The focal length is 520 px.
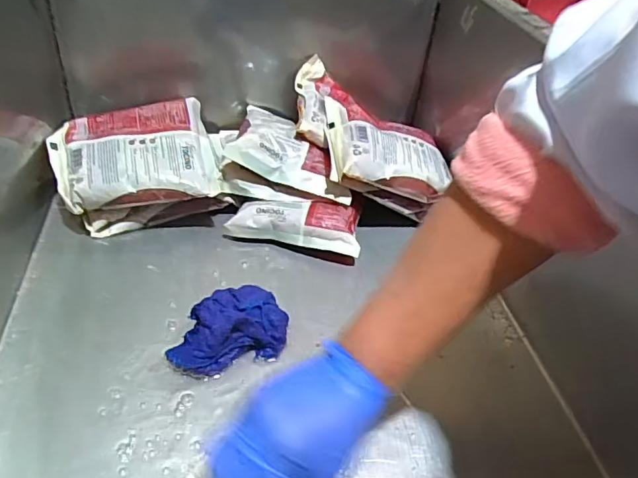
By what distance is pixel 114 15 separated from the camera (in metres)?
0.616

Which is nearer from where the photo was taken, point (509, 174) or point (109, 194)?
point (509, 174)

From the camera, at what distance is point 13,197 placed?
504 mm

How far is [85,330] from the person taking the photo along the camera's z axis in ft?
1.485

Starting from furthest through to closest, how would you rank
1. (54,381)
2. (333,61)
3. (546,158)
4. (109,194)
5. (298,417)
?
(333,61), (109,194), (54,381), (298,417), (546,158)

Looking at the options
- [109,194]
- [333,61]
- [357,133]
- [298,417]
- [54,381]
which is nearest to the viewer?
[298,417]

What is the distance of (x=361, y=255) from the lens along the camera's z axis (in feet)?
1.855

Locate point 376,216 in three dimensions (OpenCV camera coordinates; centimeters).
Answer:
(6.6, -2.6, 59.1)

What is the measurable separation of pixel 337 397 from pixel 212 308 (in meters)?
0.147

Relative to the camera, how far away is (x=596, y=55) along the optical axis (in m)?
0.251

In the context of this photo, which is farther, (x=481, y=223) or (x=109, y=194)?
(x=109, y=194)

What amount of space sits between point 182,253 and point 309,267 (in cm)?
13.4

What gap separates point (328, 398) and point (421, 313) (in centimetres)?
8.0

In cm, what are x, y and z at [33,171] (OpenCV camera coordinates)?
(-28.8, -6.8, 52.1)

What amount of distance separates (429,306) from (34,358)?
0.321 meters

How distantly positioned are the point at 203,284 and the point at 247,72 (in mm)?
329

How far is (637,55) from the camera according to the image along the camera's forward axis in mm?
221

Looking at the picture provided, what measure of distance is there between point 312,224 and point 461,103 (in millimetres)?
288

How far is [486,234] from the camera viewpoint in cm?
30.4

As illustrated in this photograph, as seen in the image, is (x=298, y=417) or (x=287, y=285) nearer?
(x=298, y=417)

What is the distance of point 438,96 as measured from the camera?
679mm

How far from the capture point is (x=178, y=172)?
1.766ft

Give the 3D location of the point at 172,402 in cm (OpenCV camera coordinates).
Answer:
(-11.5, 12.9, 40.8)
